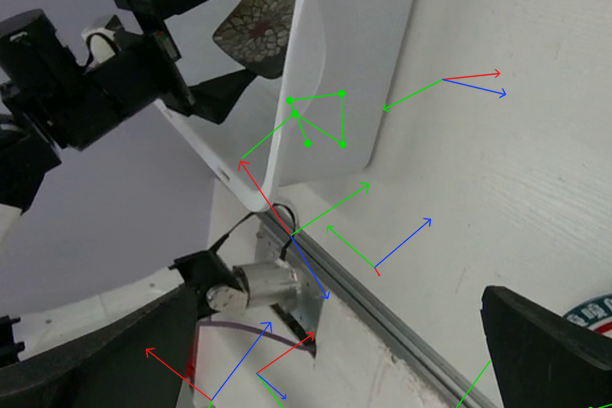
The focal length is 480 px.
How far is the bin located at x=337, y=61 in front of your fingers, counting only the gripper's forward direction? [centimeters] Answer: ~31.4 centimetres
